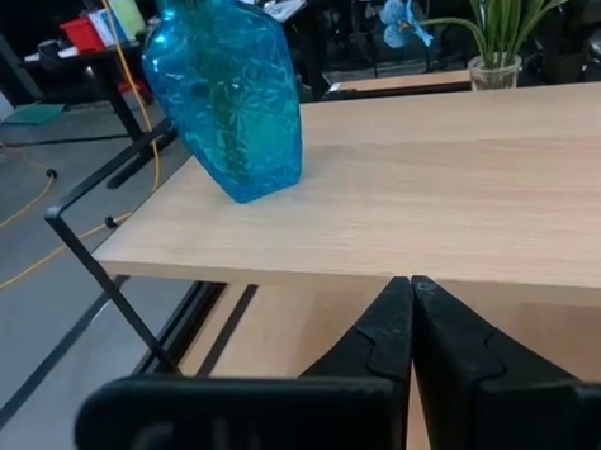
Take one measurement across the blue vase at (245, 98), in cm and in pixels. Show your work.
Actual size ≈ 7.0 cm
Endpoints: (155, 98), (298, 98)
Apparent size = 298 - 155 = 143 px
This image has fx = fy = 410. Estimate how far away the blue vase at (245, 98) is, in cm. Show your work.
Depth = focal length · actual size / apparent size = 410 · 7.0 / 143 = 20.1 cm
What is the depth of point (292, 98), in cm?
21.8
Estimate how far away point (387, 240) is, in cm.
20.0
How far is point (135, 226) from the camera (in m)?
0.249
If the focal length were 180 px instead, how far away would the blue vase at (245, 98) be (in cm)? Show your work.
Depth = focal length · actual size / apparent size = 180 · 7.0 / 143 = 8.8 cm
